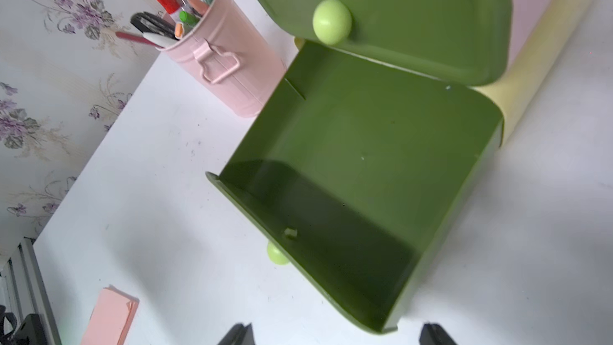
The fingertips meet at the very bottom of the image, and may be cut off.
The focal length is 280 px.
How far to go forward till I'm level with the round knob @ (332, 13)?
0.125 m
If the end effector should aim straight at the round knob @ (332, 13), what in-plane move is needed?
0.001 m left, then 0.096 m up
